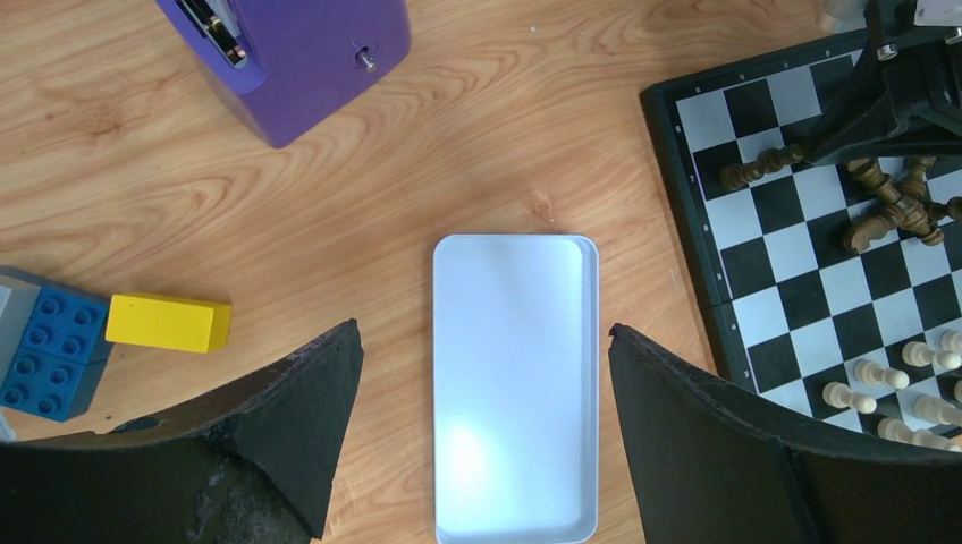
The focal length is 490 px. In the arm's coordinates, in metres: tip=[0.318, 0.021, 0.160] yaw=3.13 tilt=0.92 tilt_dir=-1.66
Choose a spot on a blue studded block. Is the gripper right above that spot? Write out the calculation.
Blue studded block: at (49, 347)
Spot straight below the gripper: (460, 310)
Error right in the image ≈ -0.214 m
Error up in the image ≈ -0.019 m
Image right, in the arm's axes = (cos(yaw), sin(yaw)) = (cos(3.13), sin(3.13)) = (-1.000, 0.012)
Image up, in the arm's axes = (-sin(yaw), cos(yaw)) = (-0.012, -1.000)
Move = error right × image right + error up × image up = -0.214 × (-1.000, 0.012) + (-0.019) × (-0.012, -1.000) = (0.214, 0.016) m
Target = tip + move = (0.318, 0.021) + (0.214, 0.016) = (0.532, 0.037) m
Distance to move = √(0.214² + 0.016²) = 0.215 m
Lined up (within 0.02 m)? 0.215 ≥ 0.02, so no
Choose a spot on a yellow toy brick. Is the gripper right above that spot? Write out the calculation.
Yellow toy brick: at (167, 322)
Spot straight below the gripper: (460, 310)
Error right in the image ≈ -0.153 m
Error up in the image ≈ -0.006 m
Image right, in the arm's axes = (cos(yaw), sin(yaw)) = (cos(3.13), sin(3.13)) = (-1.000, 0.012)
Image up, in the arm's axes = (-sin(yaw), cos(yaw)) = (-0.012, -1.000)
Move = error right × image right + error up × image up = -0.153 × (-1.000, 0.012) + (-0.006) × (-0.012, -1.000) = (0.153, 0.004) m
Target = tip + move = (0.318, 0.021) + (0.153, 0.004) = (0.471, 0.025) m
Distance to move = √(0.153² + 0.004²) = 0.153 m
Lined up (within 0.02 m)? 0.153 ≥ 0.02, so no
